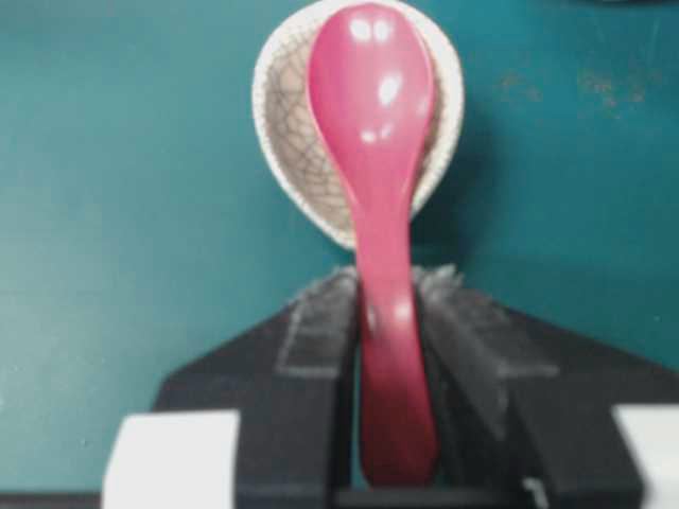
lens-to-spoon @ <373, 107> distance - 19.7 cm
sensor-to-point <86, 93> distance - 23.9 cm
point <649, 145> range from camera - 22.4 cm
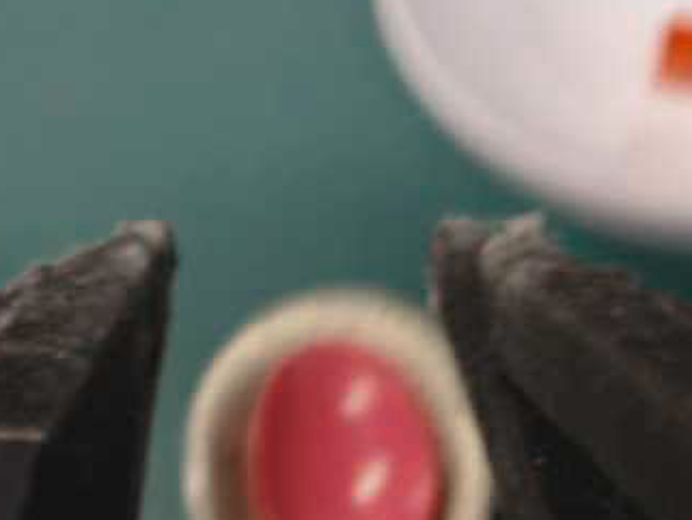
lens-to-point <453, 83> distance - 30.3 cm
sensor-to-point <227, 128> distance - 37.9 cm
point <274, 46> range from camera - 39.4 cm
